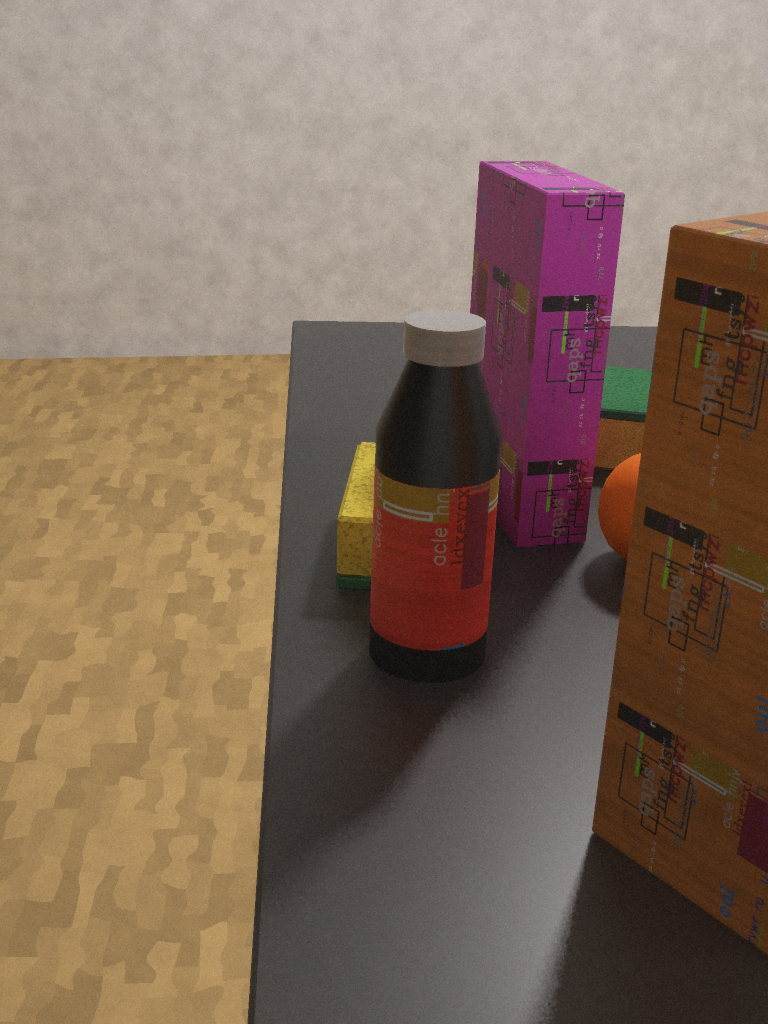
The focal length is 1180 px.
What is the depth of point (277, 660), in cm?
47.9
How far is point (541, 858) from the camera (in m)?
0.375
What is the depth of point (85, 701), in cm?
168.6
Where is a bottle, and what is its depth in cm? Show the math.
Pixel: (435, 504)
Endpoints: (426, 682), (445, 310)
Size in the image = sqrt((445 - 426)^2 + (682 - 310)^2) = 372 px
Actual size ≈ 14.6 cm
Depth = focal length * actual size / size in the image = 1180 * 14.6 / 372 = 46.3 cm
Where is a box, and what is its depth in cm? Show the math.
Pixel: (545, 336)
Endpoints: (528, 546), (553, 164)
Size in the image = sqrt((553 - 528)^2 + (546 - 164)^2) = 383 px
Actual size ≈ 18.8 cm
Depth = focal length * actual size / size in the image = 1180 * 18.8 / 383 = 57.9 cm
